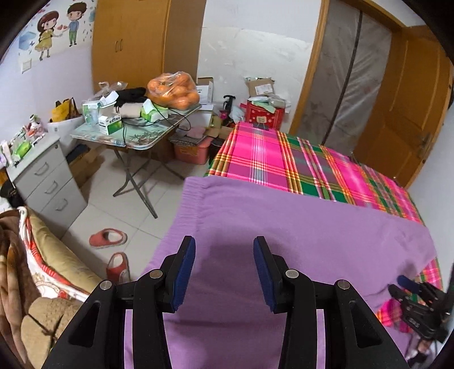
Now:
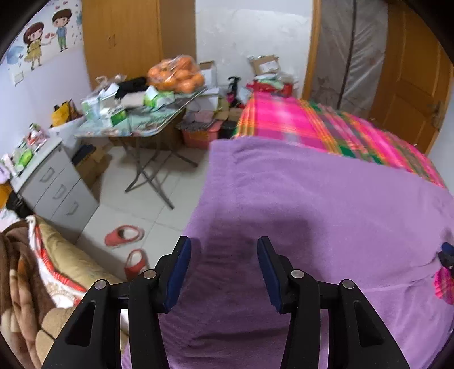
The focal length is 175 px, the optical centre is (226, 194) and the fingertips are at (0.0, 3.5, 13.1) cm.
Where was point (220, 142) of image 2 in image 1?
[192, 178]
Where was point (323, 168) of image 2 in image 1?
[279, 205]
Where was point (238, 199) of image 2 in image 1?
[199, 227]
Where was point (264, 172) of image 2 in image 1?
[224, 207]
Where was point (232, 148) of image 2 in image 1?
[201, 185]
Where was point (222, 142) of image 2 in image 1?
[194, 179]
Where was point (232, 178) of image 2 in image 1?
[197, 210]
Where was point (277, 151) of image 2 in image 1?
[240, 189]
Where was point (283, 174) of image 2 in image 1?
[240, 209]
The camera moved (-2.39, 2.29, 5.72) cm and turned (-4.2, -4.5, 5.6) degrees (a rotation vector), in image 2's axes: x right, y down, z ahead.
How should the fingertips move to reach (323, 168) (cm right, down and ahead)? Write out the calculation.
Match in image 1: (279, 205)
Lens distortion: too large to triangulate
Depth by eye ≈ 19.8 cm
Right of the camera ≈ 12.5 cm
Down from the camera ≈ -3.4 cm
From the fingertips = (right, down, depth) - fingertips = (12.5, -3.4, 19.8) - (0.0, 3.5, 13.1) = (12.5, -6.9, 6.7) cm
Would the fingertips close on that exact spot? no
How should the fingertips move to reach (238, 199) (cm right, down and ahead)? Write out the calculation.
Match in image 1: (199, 227)
Lens distortion: small
Corrected for the turn = (199, 227) rotated by (4.2, 4.5, -5.6) degrees = (216, 215)
Disparity in x = 216 - 238 = -22 px
Pixels from centre = 216 - 226 = -10 px
Depth = (focal length · move right - pixels from centre · move ahead) / disparity = (175 · (-2.39) - (-10) · 5.72) / (-22) = (-418.25 - (-57.2)) / (-22) = -361.05 / (-22) = 16.4 cm
Right of the camera = (x - centre x) · depth / focal length = (238 - 226) · 16.4 / 175 = 1.1 cm
Down from the camera = (y - centre y) · depth / focal length = (199 - 194) · 16.4 / 175 = 0.5 cm
From the fingertips = (right, down, depth) - fingertips = (1.1, 0.5, 16.4) - (0.0, 3.5, 13.1) = (1.1, -3.0, 3.3) cm
Would the fingertips close on that exact spot? no
